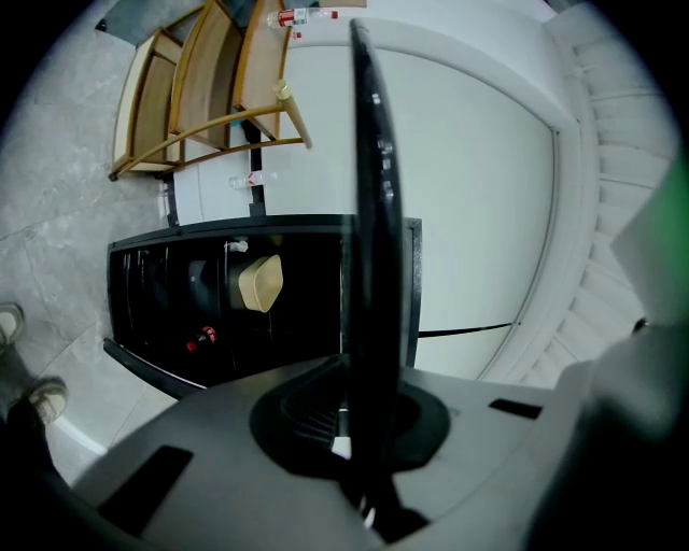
1. Quick one: depth of pixel (420, 335)? Tell me briefly.
About 44.2 inches from the camera.
2. Estimate depth: pixel (275, 234). Tell me briefly.
About 10.7 inches from the camera.
3. Is the separation between pixel (254, 181) and the camera under 10 inches?
No.
